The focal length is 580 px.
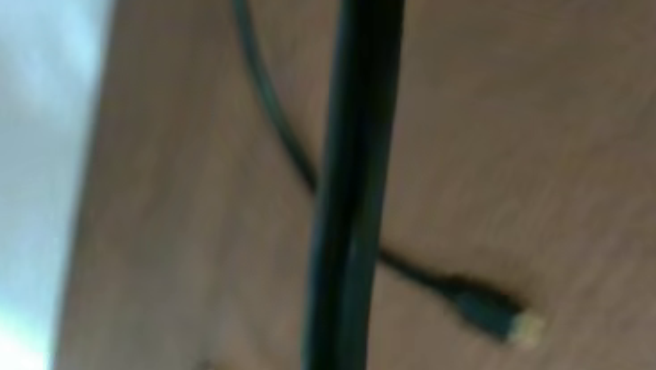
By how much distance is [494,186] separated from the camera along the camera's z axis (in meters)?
0.190

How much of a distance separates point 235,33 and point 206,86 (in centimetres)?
2.7

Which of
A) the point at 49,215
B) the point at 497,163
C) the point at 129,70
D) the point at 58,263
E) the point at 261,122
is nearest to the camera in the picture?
the point at 497,163

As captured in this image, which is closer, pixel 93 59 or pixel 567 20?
pixel 567 20

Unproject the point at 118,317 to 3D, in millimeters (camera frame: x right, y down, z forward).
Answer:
(-113, 72, 310)

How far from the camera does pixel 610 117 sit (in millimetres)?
169

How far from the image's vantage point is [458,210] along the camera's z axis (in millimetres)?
198

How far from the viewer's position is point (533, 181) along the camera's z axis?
18.3 centimetres

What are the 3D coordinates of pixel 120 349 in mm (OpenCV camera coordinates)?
(-114, 91, 314)

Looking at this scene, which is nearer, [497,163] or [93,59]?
[497,163]

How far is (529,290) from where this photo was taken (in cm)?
18.8

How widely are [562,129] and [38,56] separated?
219mm

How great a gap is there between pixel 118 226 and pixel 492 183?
19.5cm

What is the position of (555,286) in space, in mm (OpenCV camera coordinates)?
(72, 33, 184)

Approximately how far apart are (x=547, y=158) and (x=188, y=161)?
0.155 m

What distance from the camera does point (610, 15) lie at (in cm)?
16.5

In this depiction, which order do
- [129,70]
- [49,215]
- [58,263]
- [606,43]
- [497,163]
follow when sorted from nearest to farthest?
[606,43] → [497,163] → [129,70] → [49,215] → [58,263]

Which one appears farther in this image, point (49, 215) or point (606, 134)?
point (49, 215)

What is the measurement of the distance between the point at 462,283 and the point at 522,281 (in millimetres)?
21

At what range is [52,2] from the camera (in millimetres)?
252

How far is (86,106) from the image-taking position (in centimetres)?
29.1

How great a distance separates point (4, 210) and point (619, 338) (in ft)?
0.889

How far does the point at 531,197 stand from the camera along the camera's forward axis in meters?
0.184
